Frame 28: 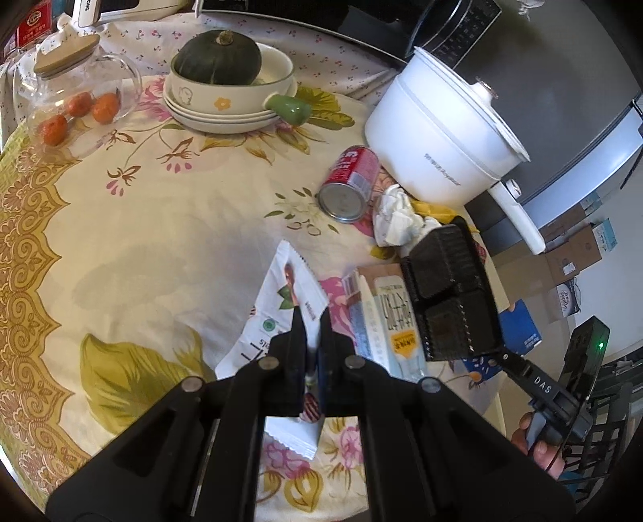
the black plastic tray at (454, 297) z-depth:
15.2 centimetres
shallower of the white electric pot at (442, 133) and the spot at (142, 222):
the spot at (142, 222)
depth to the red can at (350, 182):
22.1 centimetres
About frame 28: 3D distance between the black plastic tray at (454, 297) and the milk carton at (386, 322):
5.8 centimetres
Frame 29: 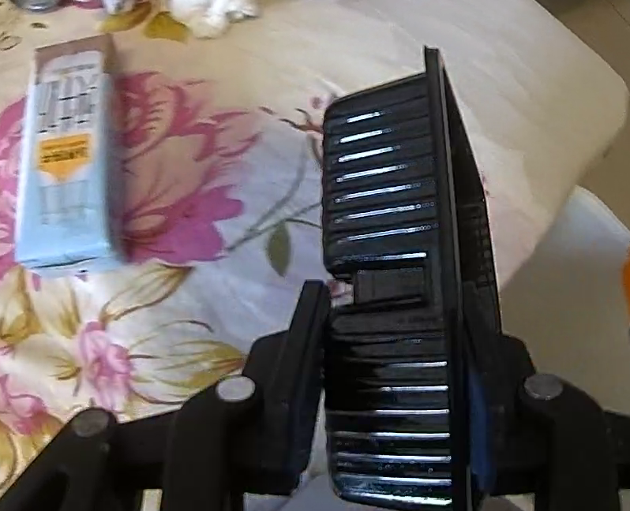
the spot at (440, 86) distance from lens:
11.5 centimetres
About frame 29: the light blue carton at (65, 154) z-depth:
19.8 centimetres
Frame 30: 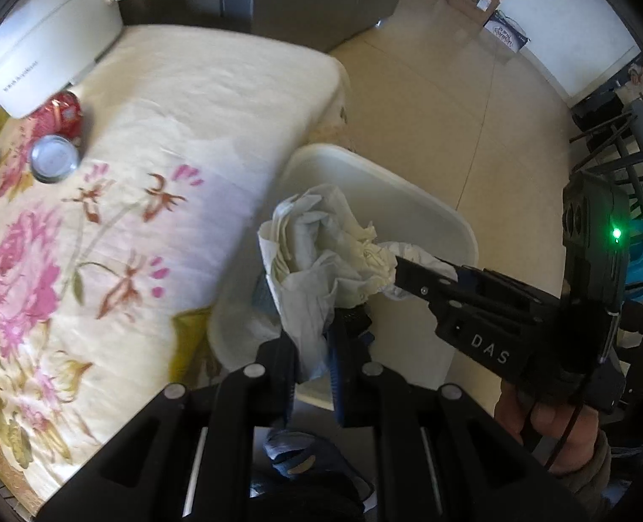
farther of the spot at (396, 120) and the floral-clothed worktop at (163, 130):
the spot at (396, 120)
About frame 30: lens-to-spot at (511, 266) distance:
60.3 centimetres
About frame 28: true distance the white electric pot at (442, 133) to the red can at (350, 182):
14.0 centimetres
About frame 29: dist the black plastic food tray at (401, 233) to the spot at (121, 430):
7.7 centimetres
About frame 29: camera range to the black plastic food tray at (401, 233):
11.6 centimetres
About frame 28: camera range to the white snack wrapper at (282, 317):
12.5 centimetres
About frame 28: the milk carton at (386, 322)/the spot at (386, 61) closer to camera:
the milk carton at (386, 322)
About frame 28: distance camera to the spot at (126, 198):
18.1 centimetres
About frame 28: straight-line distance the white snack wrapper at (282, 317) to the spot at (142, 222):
15.9 centimetres
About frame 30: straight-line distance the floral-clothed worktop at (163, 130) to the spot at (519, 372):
28.1 centimetres
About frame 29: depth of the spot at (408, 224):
11.5 centimetres
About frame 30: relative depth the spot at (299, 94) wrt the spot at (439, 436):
13.0 centimetres
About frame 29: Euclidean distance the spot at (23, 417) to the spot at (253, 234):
15.5 centimetres
